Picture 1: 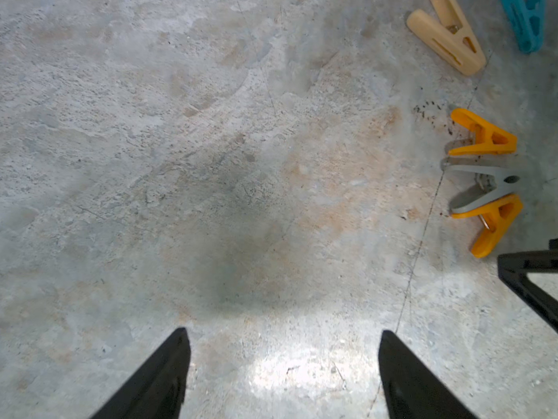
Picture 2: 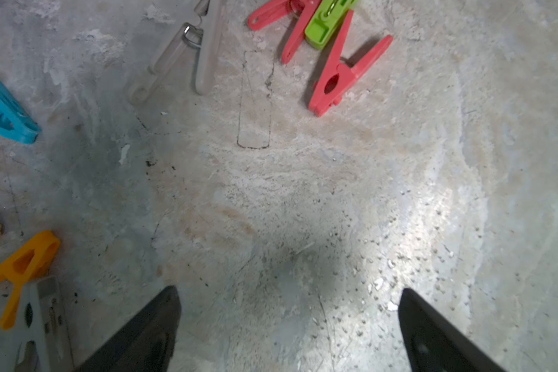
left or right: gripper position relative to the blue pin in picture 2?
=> right
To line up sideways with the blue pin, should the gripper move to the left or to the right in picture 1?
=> right
